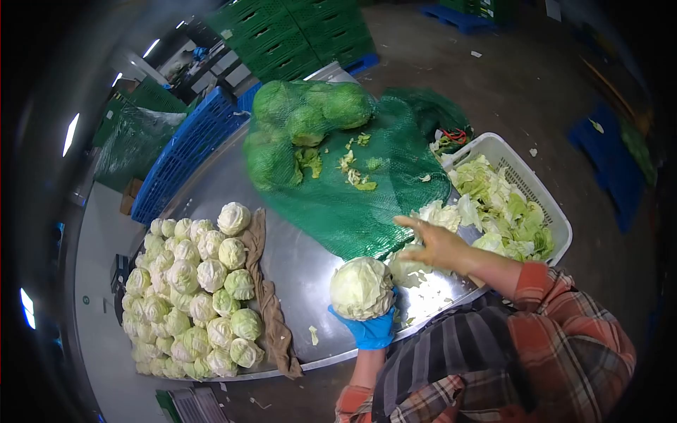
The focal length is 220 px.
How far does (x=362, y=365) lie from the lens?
1.145 ft

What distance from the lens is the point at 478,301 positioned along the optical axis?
15.44 inches

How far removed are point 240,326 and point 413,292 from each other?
510 mm

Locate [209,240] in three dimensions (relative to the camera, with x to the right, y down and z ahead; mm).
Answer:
(-497, 94, 690)

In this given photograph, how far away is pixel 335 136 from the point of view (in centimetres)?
74.5

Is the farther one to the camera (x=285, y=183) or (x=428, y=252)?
(x=285, y=183)

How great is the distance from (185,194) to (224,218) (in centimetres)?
84.7

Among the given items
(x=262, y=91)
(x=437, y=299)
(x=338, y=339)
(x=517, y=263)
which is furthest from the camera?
(x=262, y=91)

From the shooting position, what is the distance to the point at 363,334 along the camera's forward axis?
36.7 cm

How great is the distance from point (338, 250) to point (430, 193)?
286mm

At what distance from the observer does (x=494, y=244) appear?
426mm

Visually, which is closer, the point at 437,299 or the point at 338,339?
the point at 437,299

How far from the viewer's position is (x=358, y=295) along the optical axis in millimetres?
324

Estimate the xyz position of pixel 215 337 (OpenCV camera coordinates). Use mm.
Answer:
(-419, 400, 535)

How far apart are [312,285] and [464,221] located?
45.1 cm

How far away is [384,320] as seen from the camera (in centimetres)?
38.2

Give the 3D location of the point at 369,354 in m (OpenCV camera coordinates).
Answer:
(0.051, 0.271, 0.356)

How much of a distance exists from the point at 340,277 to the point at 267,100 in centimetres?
59.7

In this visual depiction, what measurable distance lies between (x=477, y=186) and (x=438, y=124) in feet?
1.733

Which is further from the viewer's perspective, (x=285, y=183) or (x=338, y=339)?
(x=285, y=183)

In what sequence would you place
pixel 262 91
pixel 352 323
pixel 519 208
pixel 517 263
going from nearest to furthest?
pixel 517 263
pixel 352 323
pixel 262 91
pixel 519 208

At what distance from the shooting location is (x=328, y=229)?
0.559 metres

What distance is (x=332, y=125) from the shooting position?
25.11 inches
